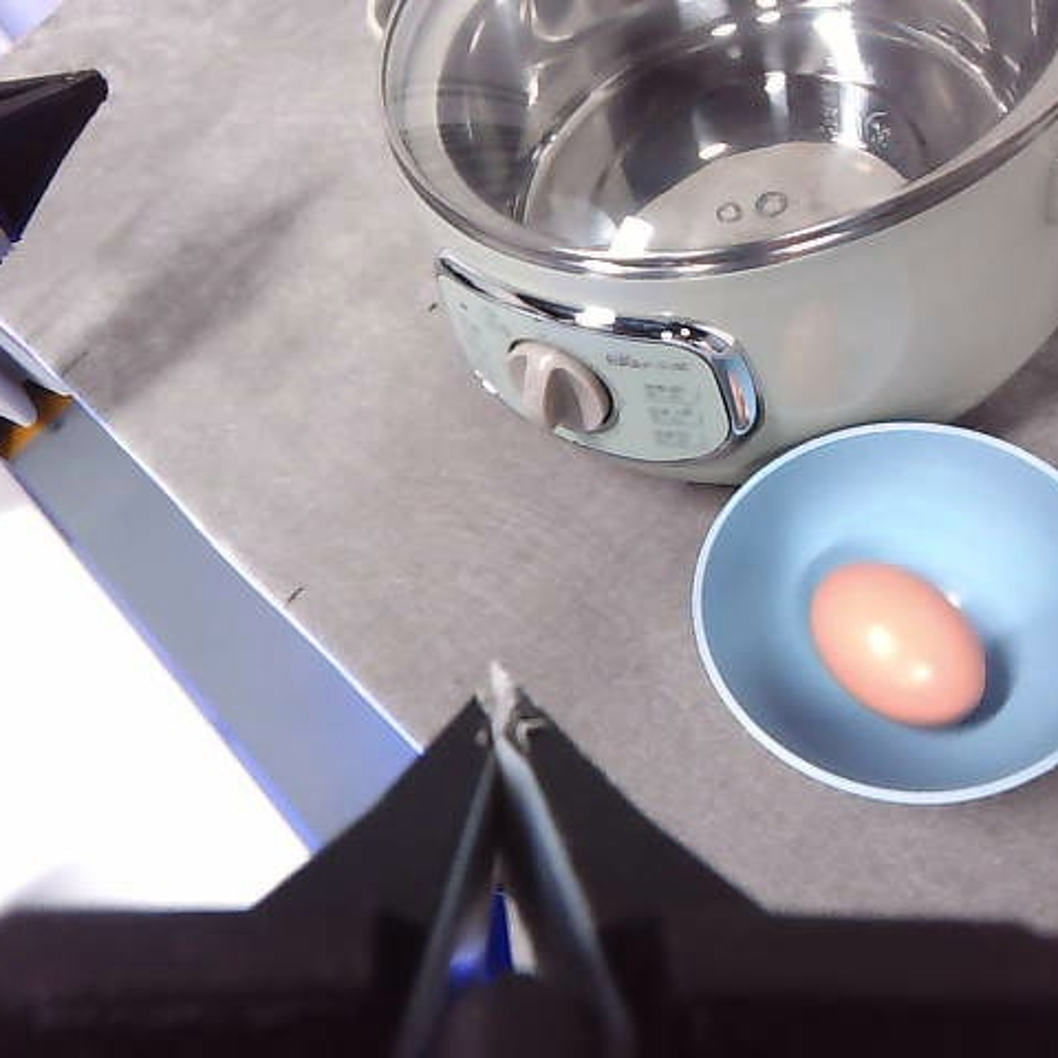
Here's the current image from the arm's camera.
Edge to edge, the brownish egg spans 0.041 m.
